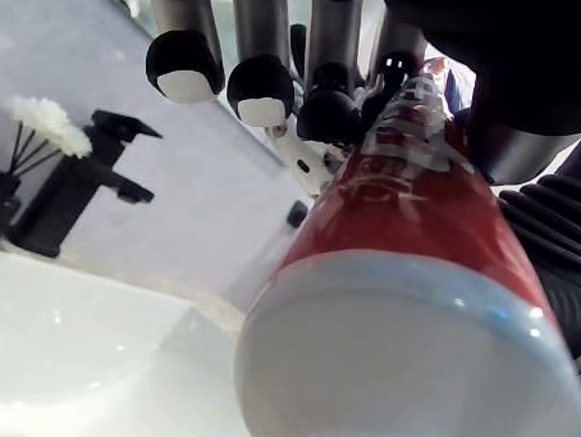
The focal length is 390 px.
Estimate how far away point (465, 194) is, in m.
0.065
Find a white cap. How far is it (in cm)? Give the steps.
Pixel: (422, 373)
Edges: (237, 362), (571, 362)
Span in pixels = 571 - 237 = 334 px
True span ≈ 4.2 cm
Distance = focal length × true span / span in pixels = 390 × 4.2 / 334 = 4.9 cm
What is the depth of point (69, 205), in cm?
49.5
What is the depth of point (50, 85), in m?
0.511
